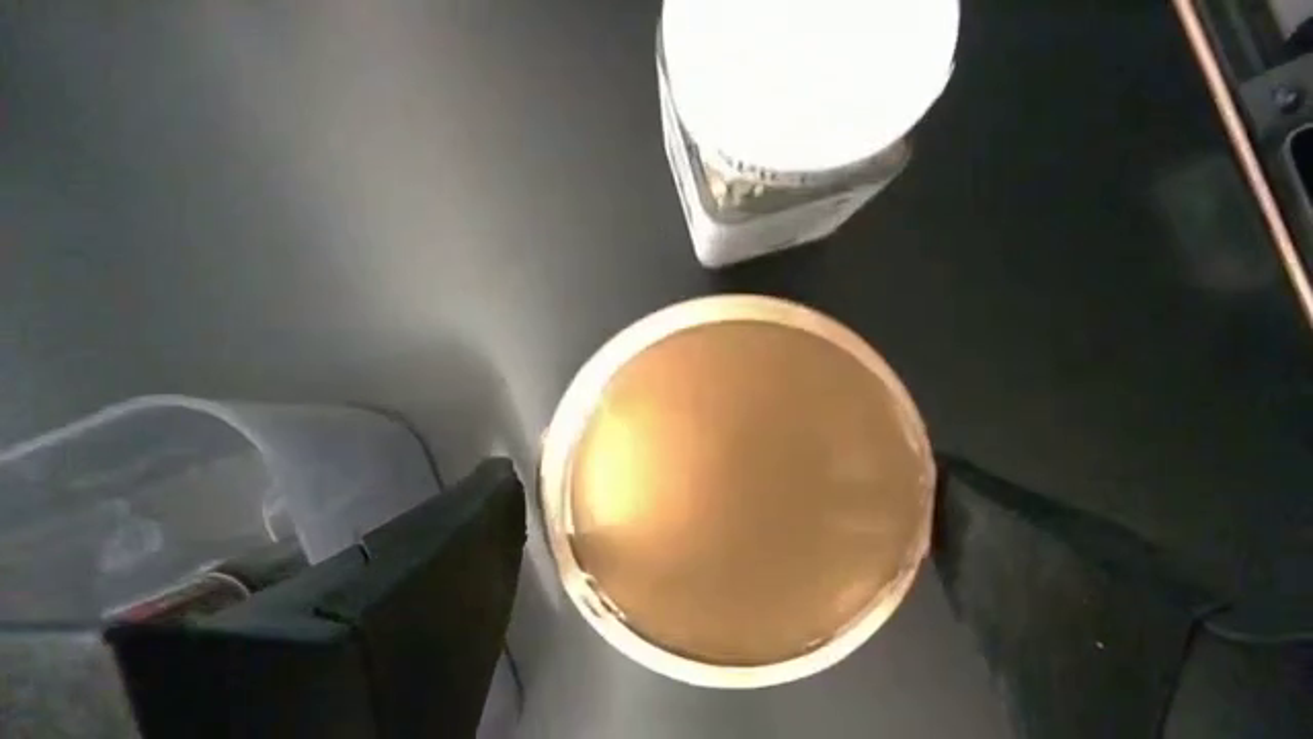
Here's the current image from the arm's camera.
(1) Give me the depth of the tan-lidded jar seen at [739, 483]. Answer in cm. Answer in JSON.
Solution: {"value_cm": 9.8}
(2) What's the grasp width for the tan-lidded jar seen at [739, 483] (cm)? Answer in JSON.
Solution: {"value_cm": 6.0}
